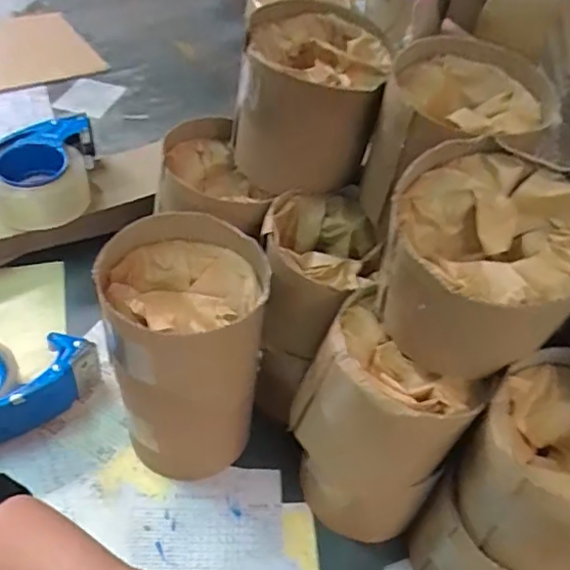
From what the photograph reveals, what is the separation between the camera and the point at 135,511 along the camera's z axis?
50.2cm

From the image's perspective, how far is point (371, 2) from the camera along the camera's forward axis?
825mm

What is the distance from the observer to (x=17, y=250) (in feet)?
2.240

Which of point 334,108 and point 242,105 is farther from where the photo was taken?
point 242,105

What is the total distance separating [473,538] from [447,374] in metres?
0.118

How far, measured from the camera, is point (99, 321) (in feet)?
2.085

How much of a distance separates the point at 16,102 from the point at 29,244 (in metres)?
0.390

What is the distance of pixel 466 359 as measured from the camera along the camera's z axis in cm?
37.4

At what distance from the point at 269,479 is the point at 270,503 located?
2.2 centimetres

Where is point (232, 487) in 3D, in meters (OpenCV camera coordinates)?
(-0.048, 0.186, 0.526)

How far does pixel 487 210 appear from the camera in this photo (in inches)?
13.46

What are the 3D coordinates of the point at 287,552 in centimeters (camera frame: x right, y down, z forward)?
(0.2, 23.0, 49.1)

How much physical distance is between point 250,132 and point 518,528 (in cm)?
35.5

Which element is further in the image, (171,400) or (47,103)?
(47,103)

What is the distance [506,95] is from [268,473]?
378mm

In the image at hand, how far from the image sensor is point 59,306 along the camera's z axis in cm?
63.7

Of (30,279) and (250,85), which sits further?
(30,279)

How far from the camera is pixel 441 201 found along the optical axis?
0.358 metres

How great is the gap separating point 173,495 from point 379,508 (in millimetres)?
184

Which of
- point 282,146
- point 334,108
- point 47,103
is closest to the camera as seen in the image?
point 334,108

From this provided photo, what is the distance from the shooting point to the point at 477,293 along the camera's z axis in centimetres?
31.2

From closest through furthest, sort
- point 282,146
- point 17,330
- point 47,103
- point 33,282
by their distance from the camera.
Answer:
point 282,146, point 17,330, point 33,282, point 47,103

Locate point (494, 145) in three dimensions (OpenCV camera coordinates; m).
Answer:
(0.130, -0.086, 0.362)
